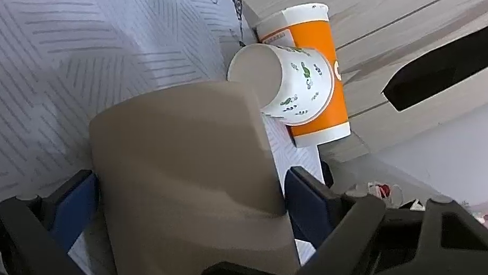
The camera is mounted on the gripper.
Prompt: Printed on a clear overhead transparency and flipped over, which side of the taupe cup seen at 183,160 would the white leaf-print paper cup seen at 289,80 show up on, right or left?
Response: Left

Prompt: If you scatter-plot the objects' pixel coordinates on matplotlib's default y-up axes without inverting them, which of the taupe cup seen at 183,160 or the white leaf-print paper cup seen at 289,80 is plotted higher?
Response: The taupe cup

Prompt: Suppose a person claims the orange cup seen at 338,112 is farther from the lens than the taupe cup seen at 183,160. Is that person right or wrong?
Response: Right

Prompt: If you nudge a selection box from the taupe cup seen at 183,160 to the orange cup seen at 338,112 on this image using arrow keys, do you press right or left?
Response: Right

